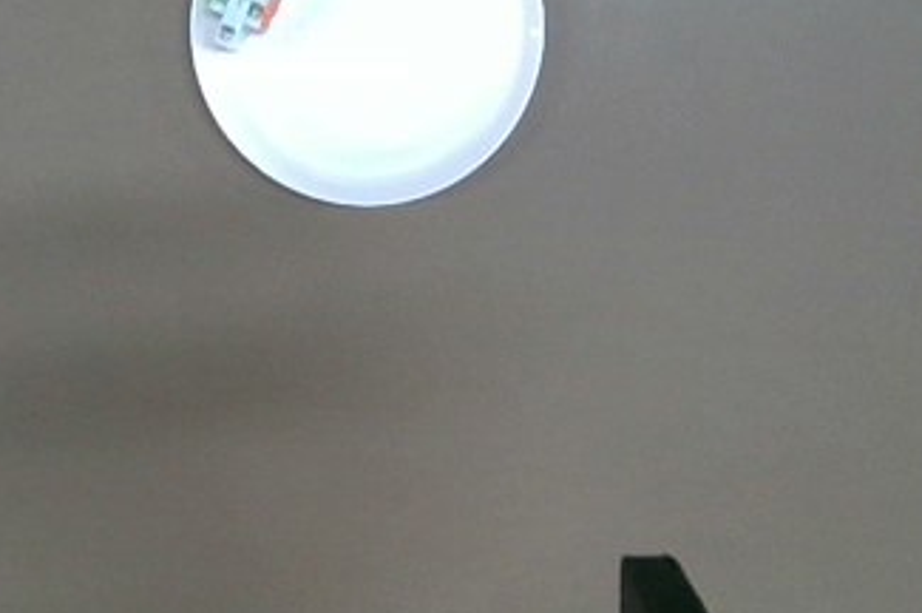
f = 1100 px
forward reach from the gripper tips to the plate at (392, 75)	439 millimeters.
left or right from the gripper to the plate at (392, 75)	Right.
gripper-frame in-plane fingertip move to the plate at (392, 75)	Right by 27 millimeters / up by 66 millimeters.
